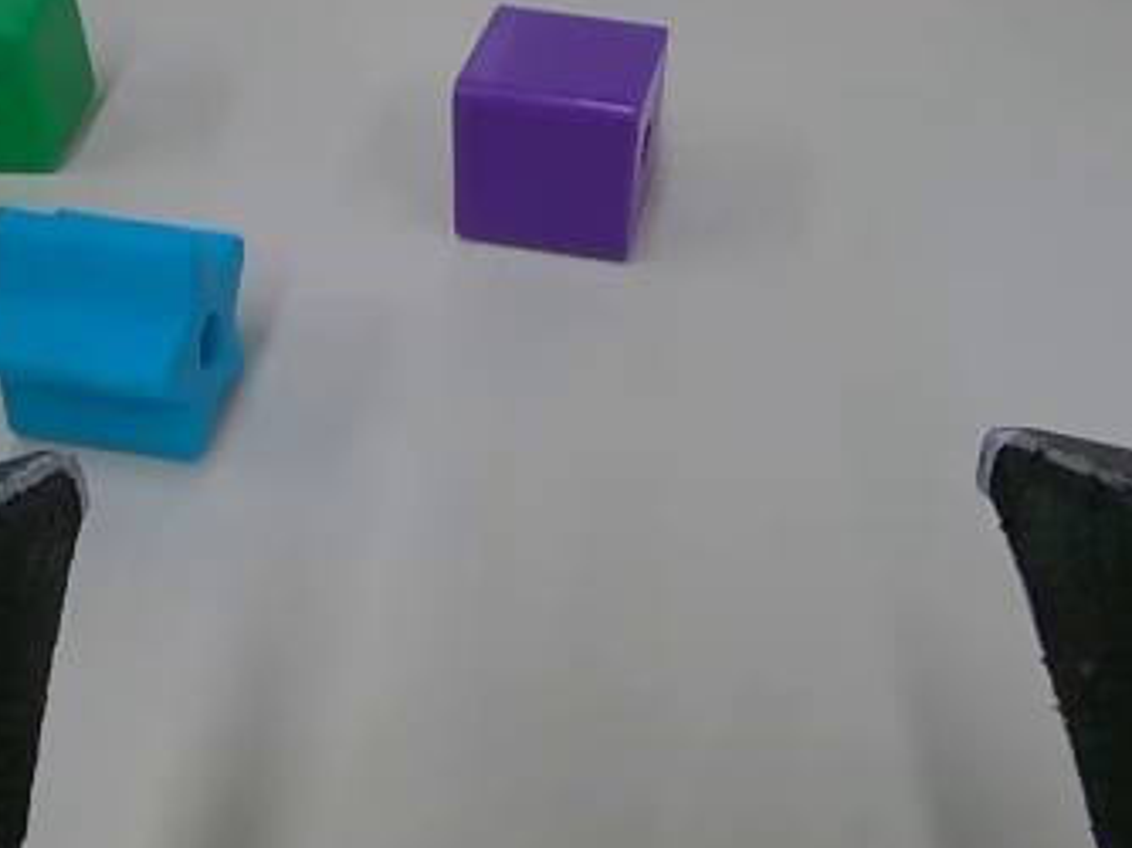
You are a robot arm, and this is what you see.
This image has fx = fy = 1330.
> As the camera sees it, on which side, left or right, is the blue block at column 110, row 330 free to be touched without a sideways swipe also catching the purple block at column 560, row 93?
left
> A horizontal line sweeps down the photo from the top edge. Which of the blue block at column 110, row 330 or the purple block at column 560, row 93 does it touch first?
the purple block
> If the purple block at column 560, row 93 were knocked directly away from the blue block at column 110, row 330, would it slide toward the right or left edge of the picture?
right
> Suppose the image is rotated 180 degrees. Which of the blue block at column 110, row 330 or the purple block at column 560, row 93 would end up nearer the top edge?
the blue block
